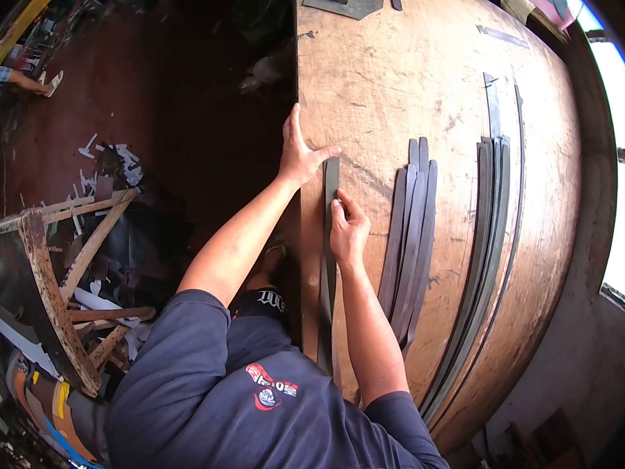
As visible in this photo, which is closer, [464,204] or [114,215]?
[464,204]

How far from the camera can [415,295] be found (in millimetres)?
541

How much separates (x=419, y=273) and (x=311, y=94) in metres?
0.456

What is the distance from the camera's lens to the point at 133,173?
1143 mm

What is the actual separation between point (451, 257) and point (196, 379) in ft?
1.927

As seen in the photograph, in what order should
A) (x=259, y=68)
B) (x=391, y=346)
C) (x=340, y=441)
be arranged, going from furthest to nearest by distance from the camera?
(x=259, y=68) > (x=391, y=346) > (x=340, y=441)

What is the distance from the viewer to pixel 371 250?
50.1 centimetres

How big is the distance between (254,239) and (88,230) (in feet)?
4.721

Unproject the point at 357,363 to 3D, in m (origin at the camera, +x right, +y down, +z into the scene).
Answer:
(0.081, 0.223, 0.372)

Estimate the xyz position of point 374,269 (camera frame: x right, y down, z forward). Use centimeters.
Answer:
(13.6, 7.6, 51.5)

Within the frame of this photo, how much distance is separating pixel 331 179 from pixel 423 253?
0.268 metres

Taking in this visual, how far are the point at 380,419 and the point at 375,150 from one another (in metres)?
0.476

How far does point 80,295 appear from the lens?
100.0 centimetres

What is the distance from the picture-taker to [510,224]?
55.1 centimetres

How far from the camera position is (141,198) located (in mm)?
1177

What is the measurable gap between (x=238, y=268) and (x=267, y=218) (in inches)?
3.76

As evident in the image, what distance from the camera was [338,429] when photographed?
0.221 meters

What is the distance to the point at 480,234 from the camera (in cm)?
52.3

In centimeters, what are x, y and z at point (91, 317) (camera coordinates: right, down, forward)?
(-95.5, 35.5, 66.1)

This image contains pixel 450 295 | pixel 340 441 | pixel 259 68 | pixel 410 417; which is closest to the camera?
pixel 340 441

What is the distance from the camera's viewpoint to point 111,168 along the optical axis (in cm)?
112.7

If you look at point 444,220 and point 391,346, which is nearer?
point 391,346
